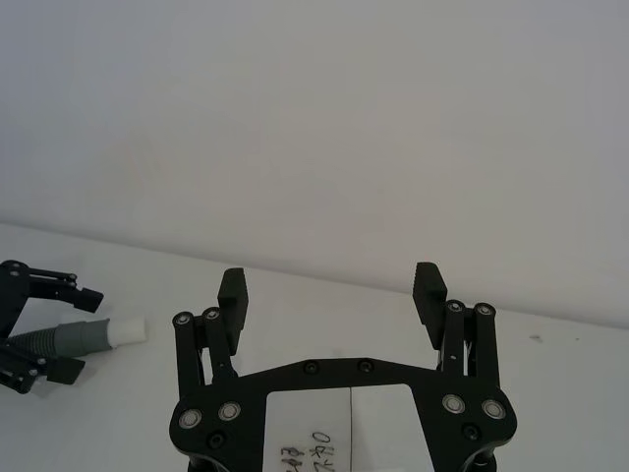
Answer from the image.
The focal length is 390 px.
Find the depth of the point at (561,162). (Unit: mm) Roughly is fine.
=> Roughly 308 millimeters.
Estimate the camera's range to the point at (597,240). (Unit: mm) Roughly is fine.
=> Roughly 336 millimeters.
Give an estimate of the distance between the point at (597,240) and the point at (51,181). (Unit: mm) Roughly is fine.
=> Roughly 546 millimeters.
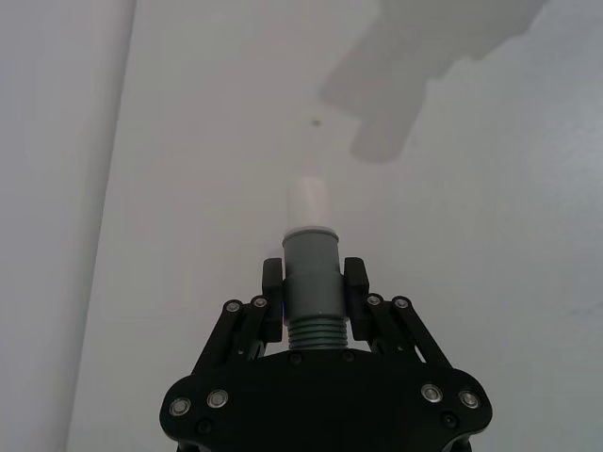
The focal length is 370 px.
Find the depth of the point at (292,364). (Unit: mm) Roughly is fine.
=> Roughly 101 millimeters.
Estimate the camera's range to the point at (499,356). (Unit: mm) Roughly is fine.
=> Roughly 150 millimeters.
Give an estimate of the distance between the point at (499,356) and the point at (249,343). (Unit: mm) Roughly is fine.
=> Roughly 104 millimeters.
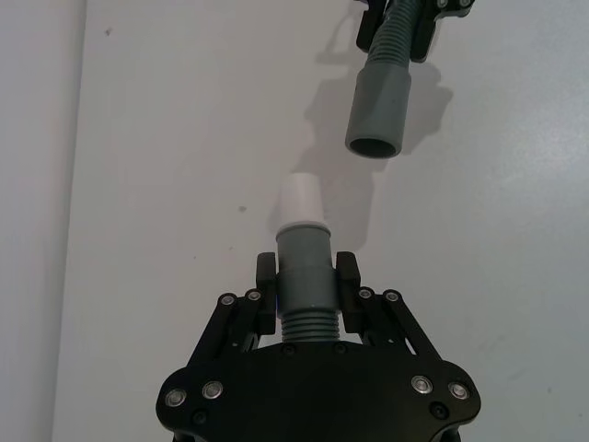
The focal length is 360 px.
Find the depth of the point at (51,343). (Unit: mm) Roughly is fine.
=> Roughly 210 millimeters.
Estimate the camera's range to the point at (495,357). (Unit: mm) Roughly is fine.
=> Roughly 160 millimeters.
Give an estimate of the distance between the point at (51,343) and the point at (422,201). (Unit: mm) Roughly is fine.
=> Roughly 228 millimeters.
